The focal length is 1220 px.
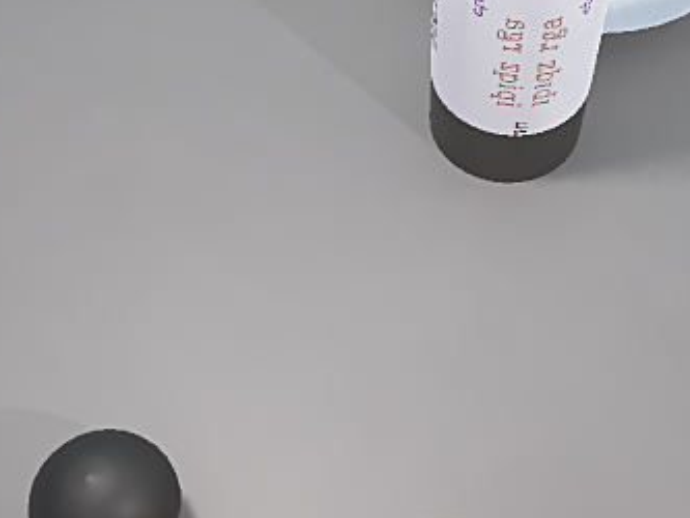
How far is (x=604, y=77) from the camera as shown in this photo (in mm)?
616

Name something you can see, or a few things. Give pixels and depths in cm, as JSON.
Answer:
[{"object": "ball", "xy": [104, 504], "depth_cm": 46.0}]

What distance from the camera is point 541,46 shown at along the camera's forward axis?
49.7 cm

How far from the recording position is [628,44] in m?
0.626

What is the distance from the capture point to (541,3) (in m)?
0.474

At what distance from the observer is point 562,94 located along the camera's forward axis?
1.748 feet
